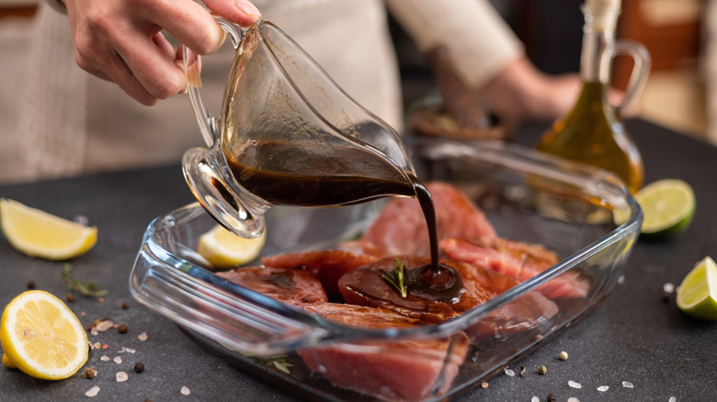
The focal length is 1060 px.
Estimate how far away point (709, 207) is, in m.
0.949
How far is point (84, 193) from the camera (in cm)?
95.6
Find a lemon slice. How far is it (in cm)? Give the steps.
Location: (229, 247)
Endpoints: (198, 246), (263, 246)
Size in pixels = 263 - 198 = 65 px
Actual size ≈ 4.8 cm
Depth = focal length · actual size / size in pixels = 1060 · 4.8 / 65 = 78.3 cm
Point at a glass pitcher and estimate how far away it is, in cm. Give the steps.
Location: (285, 137)
Endpoints: (189, 96), (414, 192)
Size in pixels = √((414 - 189)² + (192 - 96)²) = 245 px
Actual size ≈ 15.9 cm
Depth = focal length · actual size / size in pixels = 1060 · 15.9 / 245 = 68.8 cm
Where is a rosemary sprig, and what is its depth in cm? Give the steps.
Location: (80, 284)
Endpoints: (62, 272), (101, 296)
Size in pixels = √((101 - 62)² + (296 - 272)²) = 46 px
Actual size ≈ 3.4 cm
Depth = focal length · actual size / size in pixels = 1060 · 3.4 / 46 = 78.3 cm
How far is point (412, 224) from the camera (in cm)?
83.9
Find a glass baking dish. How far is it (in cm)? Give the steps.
Location: (424, 349)
Endpoints: (144, 305), (637, 235)
Size in pixels = √((637 - 144)² + (305 - 235)²) = 498 px
Actual size ≈ 31.2 cm
Depth = focal length · actual size / size in pixels = 1060 · 31.2 / 498 = 66.4 cm
